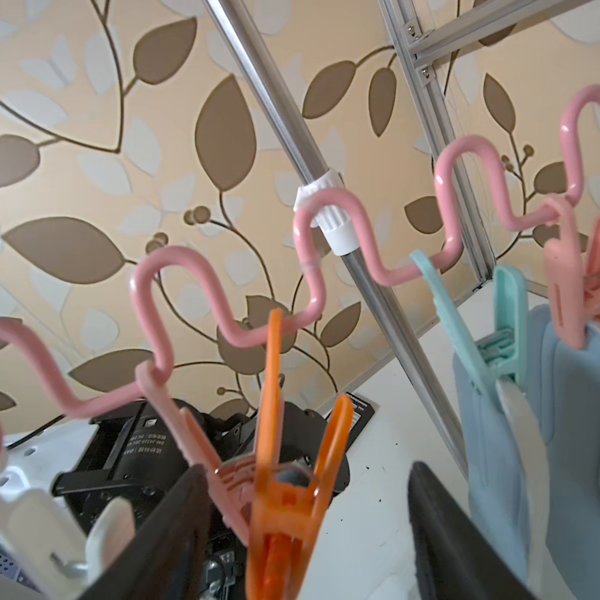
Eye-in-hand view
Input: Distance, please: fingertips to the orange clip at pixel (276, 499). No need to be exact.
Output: Something like 1 centimetre.
